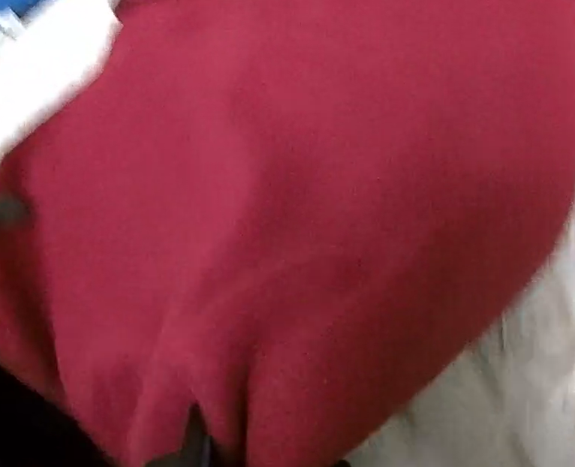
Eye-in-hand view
The distance between the lens and the spot at (188, 198) is 20 centimeters.
The z-distance from the camera to the spot at (13, 165) is 27 centimeters.
Between the spot at (12, 173) and the spot at (499, 189), the one that lies farther from the camera is the spot at (12, 173).
The z-distance from the camera to the spot at (34, 18) is 66 centimeters.
The distance from the camera to the spot at (561, 143) is 14 centimeters.
The depth at the spot at (184, 203) is 20 centimeters.
